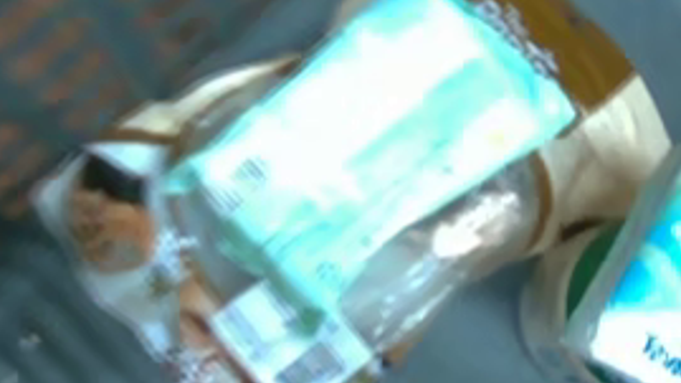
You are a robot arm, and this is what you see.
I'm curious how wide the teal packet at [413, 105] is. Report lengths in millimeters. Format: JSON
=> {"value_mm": 68}
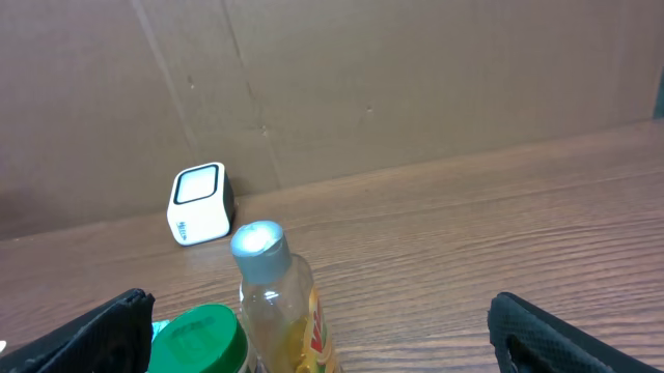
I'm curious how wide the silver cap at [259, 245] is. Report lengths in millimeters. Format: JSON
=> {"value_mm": 29}
